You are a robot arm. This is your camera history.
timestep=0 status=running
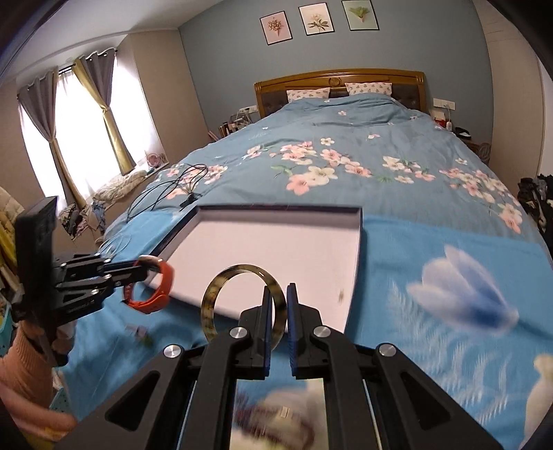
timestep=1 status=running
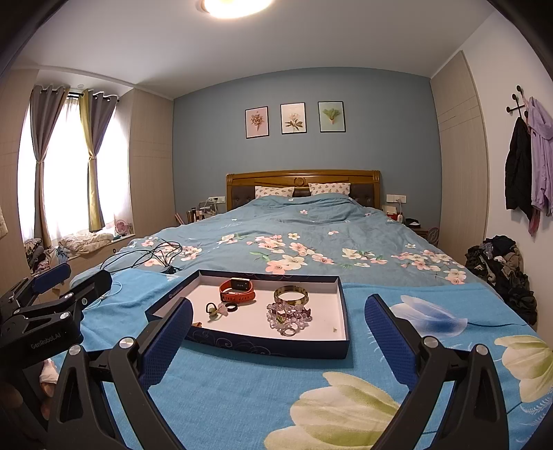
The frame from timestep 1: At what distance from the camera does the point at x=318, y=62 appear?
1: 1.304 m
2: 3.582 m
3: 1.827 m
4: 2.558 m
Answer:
3
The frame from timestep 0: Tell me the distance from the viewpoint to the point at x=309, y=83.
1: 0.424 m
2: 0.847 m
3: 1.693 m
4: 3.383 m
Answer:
3
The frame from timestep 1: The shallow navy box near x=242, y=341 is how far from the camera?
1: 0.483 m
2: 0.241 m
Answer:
2
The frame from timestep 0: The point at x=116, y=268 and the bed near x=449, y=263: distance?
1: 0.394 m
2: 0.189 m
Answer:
1
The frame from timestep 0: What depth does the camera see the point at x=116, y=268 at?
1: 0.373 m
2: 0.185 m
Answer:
2
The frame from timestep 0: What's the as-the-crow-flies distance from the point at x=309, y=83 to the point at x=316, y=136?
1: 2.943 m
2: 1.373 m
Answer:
2
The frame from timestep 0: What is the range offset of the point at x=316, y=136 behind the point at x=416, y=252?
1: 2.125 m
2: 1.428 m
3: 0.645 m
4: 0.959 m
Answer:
3
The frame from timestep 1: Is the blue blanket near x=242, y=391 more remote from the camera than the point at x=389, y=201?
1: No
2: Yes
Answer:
1
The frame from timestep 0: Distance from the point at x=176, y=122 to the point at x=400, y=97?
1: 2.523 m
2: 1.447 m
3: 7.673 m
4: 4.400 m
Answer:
1
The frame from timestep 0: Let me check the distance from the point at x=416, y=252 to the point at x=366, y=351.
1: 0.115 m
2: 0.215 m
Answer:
2
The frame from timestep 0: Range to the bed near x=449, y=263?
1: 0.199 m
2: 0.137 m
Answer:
1
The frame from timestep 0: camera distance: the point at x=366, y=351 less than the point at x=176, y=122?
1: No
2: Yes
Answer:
2
